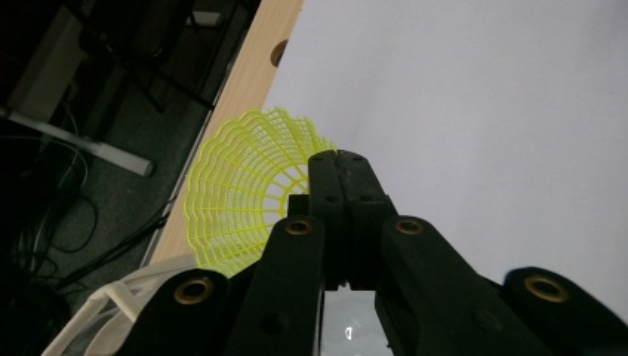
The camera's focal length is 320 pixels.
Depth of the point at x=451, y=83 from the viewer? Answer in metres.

In this image, the depth of the point at x=451, y=83 is roughly 0.348 metres.

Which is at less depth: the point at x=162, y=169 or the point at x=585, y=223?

Of the point at x=162, y=169 and the point at x=585, y=223, nearest the camera position is the point at x=585, y=223.

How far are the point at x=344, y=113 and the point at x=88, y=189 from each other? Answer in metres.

The point at x=344, y=113 and the point at x=88, y=189 are 1.540 metres apart.

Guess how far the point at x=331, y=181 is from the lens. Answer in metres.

The depth of the point at x=331, y=181 is 0.100 metres.

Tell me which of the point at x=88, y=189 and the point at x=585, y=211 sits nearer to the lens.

Between the point at x=88, y=189 and the point at x=585, y=211, the one that comes first in depth is the point at x=585, y=211.

